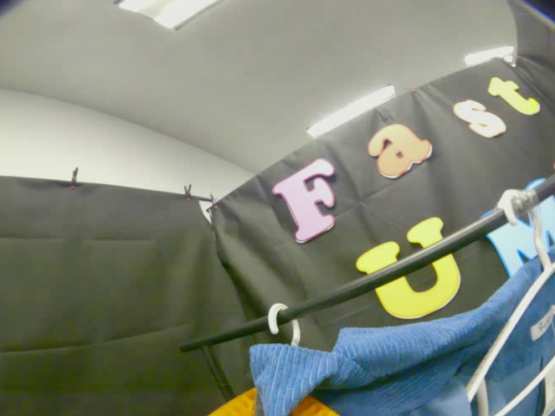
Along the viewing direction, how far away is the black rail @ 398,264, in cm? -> Looks like 24 centimeters.
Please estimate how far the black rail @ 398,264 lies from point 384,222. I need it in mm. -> My estimate is 705 millimeters.
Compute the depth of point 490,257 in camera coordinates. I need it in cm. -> Close to 64 centimeters.
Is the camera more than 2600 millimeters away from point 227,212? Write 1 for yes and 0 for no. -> 0
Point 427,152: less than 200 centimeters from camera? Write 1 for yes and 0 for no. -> 1
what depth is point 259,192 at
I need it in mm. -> It's about 1259 millimeters away.
